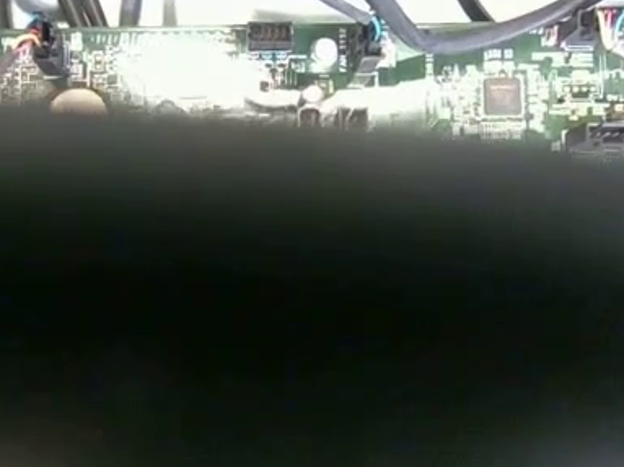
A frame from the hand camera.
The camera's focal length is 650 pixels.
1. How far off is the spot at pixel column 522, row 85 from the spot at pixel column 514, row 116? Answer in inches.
0.4
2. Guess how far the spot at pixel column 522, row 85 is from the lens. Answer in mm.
201
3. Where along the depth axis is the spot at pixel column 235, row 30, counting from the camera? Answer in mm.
193
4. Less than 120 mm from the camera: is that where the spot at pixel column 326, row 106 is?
nope
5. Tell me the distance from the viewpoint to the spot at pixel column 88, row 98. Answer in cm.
18.2
